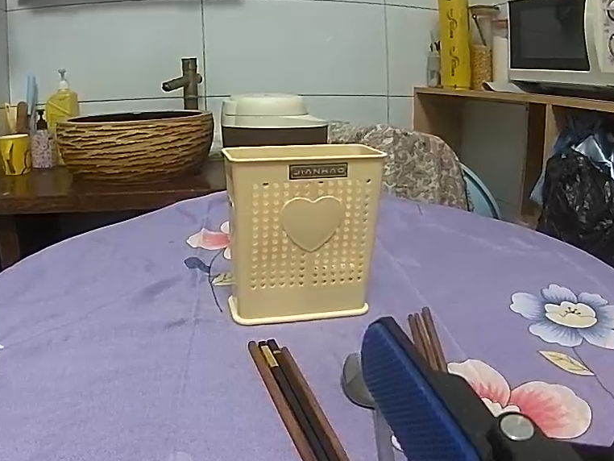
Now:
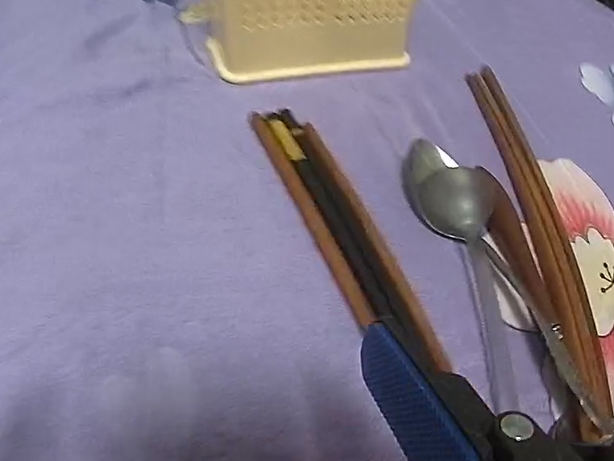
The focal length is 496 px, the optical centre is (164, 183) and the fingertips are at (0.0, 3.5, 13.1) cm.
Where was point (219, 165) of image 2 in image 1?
[224, 369]
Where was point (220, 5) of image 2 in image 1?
[236, 274]
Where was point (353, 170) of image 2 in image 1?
[310, 374]
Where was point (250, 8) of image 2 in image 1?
[255, 276]
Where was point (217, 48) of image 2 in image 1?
[234, 302]
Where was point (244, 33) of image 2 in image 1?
[251, 292]
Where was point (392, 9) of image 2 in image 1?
[352, 274]
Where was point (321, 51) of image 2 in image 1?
[302, 305]
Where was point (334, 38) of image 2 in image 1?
[311, 295]
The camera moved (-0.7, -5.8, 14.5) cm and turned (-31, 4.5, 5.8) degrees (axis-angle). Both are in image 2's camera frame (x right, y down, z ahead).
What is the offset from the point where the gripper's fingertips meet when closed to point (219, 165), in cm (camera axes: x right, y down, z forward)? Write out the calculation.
Match in image 1: (224, 369)
Lens distortion: too large to triangulate
Depth by eye ≈ 24.3 cm
Right of the camera = (x - centre x) × depth / focal length = (219 - 164) × 24.3 / 496 = 2.7 cm
Down from the camera = (y - centre y) × depth / focal length = (165 - 183) × 24.3 / 496 = -0.9 cm
Offset = (right, down, depth) - fingertips = (2.7, -0.9, 24.3) - (0.0, 3.5, 13.1) = (2.7, -4.4, 11.2) cm
Would the fingertips close on that exact spot? no
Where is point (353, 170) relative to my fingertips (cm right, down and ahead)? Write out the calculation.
Match in image 1: (310, 374)
Lens distortion: too large to triangulate
Depth by eye ≈ 23.2 cm
Right of the camera ≈ 9.3 cm
Down from the camera ≈ -0.7 cm
Offset = (right, down, depth) - fingertips = (9.3, -0.7, 23.2) - (0.0, 3.5, 13.1) = (9.3, -4.2, 10.1) cm
Would the fingertips close on that exact spot? no
